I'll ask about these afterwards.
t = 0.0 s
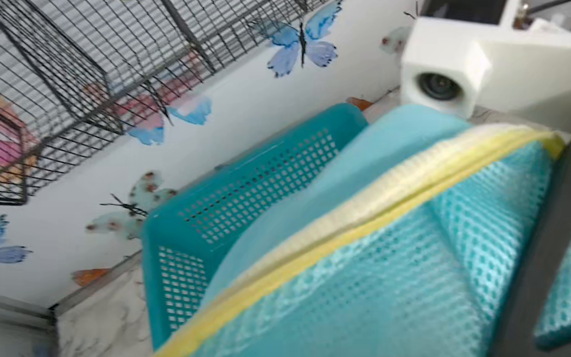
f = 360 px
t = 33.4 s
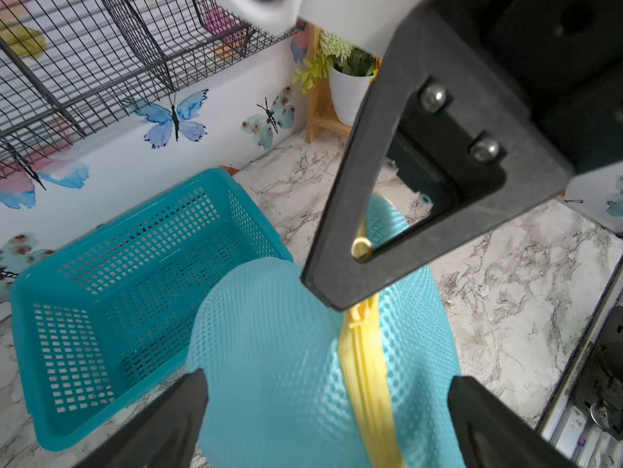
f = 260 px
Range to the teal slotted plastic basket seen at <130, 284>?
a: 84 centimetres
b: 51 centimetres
b
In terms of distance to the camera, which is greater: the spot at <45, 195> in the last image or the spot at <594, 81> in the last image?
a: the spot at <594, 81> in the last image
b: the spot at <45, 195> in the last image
b
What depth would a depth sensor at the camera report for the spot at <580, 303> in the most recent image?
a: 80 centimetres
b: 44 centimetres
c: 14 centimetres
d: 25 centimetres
b
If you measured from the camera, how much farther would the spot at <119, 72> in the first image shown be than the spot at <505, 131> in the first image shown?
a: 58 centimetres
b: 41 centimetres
b
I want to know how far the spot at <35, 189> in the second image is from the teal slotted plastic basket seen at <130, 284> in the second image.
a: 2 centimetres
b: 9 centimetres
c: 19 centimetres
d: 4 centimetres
c
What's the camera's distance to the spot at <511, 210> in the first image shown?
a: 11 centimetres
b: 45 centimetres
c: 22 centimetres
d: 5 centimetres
a
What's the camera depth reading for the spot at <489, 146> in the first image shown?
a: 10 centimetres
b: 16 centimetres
a
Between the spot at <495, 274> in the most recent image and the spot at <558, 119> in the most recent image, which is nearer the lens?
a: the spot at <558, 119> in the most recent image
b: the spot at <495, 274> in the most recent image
a
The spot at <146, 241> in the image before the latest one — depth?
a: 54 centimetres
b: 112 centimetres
a
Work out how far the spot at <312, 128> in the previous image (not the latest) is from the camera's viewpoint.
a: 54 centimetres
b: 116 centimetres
a
